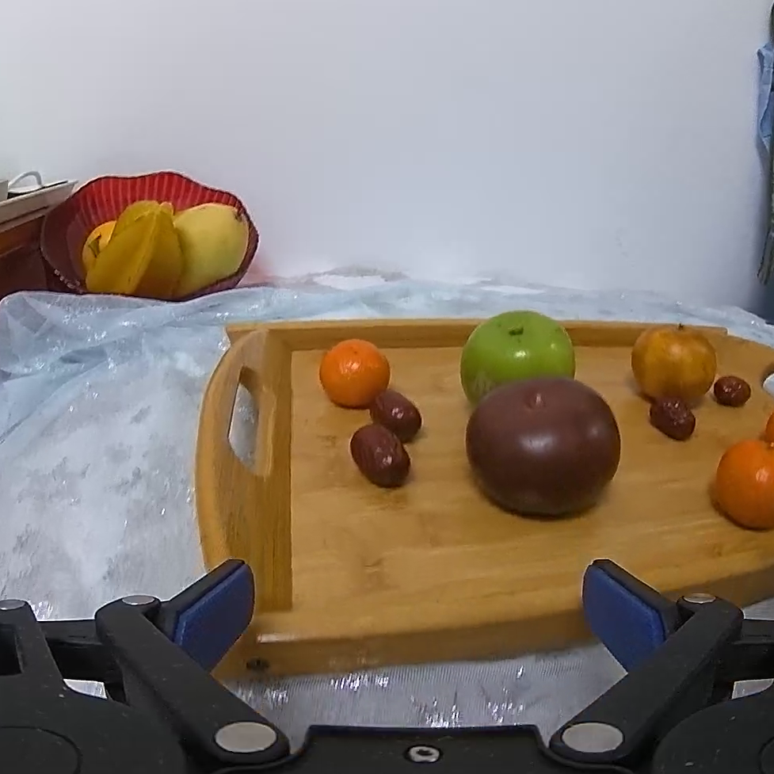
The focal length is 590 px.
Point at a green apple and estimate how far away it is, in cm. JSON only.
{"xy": [517, 356], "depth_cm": 28.0}
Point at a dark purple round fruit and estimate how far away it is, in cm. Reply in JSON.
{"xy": [543, 448], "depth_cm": 22.9}
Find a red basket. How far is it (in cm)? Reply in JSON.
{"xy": [66, 242], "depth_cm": 47.4}
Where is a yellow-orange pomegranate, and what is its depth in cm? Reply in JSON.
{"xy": [673, 362], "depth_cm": 32.2}
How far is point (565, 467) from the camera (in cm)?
22.9
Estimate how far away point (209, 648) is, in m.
0.111
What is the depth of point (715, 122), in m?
0.676
